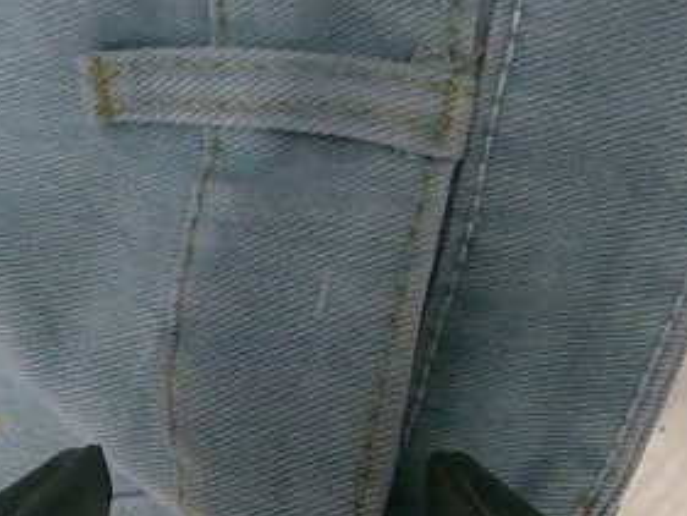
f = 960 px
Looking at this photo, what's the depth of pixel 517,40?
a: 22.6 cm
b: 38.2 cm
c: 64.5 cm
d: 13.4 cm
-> d
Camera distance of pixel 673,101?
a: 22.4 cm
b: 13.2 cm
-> b
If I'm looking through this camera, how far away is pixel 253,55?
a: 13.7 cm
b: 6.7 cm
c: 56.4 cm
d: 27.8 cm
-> a
